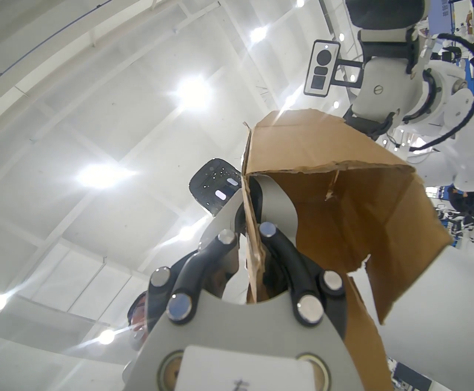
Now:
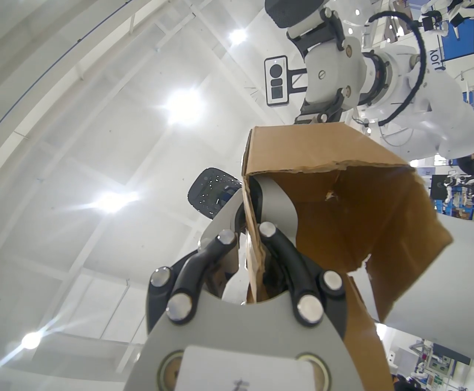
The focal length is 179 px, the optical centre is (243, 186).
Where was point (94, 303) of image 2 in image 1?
[66, 275]
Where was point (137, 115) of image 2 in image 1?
[144, 93]
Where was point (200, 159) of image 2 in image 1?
[200, 149]
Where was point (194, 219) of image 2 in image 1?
[183, 208]
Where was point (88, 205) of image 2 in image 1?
[78, 175]
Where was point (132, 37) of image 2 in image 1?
[153, 12]
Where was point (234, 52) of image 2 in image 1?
[252, 49]
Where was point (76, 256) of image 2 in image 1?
[55, 225]
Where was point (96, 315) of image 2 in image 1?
[67, 288]
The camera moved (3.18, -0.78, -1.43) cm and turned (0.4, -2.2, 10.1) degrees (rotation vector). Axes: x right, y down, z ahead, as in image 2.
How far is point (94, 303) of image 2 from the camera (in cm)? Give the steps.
In image 1: (66, 275)
Lens distortion: too large to triangulate
Depth by eye ≈ 386.0 cm
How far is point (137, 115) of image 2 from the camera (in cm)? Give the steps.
In image 1: (144, 93)
Lens distortion: too large to triangulate
Depth by eye ≈ 345.4 cm
